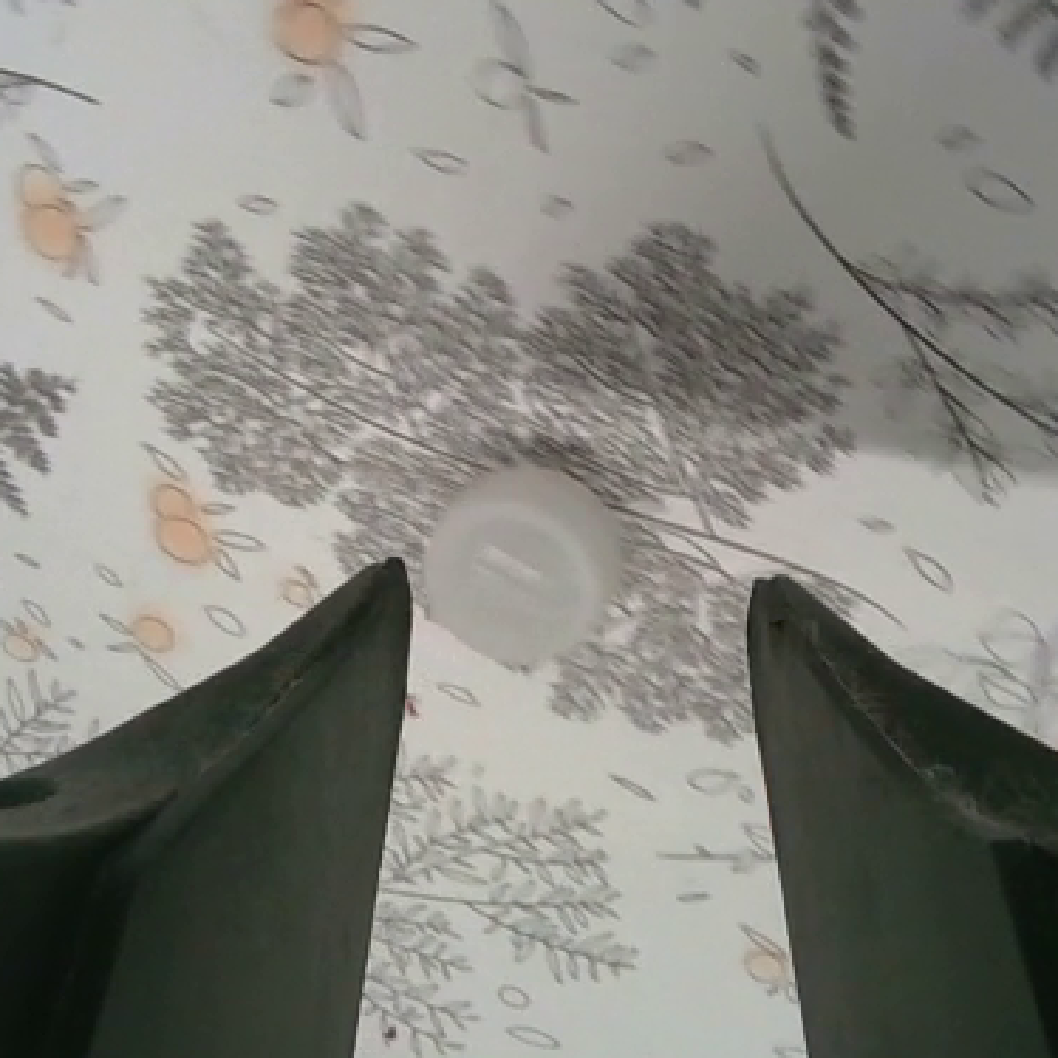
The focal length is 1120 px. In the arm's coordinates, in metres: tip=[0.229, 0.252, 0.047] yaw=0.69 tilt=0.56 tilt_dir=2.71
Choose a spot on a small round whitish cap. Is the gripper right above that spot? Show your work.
Small round whitish cap: pixel (524, 553)
Spot straight below the gripper: (643, 492)
Offset right in the picture ≈ -0.021 m
Offset up in the picture ≈ -0.014 m
Picture right, in the arm's axes = (cos(yaw), sin(yaw)) = (cos(0.69), sin(0.69)) = (0.771, 0.637)
Picture up, in the arm's axes = (-sin(yaw), cos(yaw)) = (-0.637, 0.771)
Move = offset right · picture right + offset up · picture up = -0.021 · (0.771, 0.637) + (-0.014) · (-0.637, 0.771) = (-0.007, -0.024) m
Goal = tip + move = (0.229, 0.252) + (-0.007, -0.024) = (0.222, 0.228) m
Length of the move = √((-0.007)² + (-0.024)²) = 0.025 m
Lined up (within 0.02 m)? 0.025 ≥ 0.02, so no
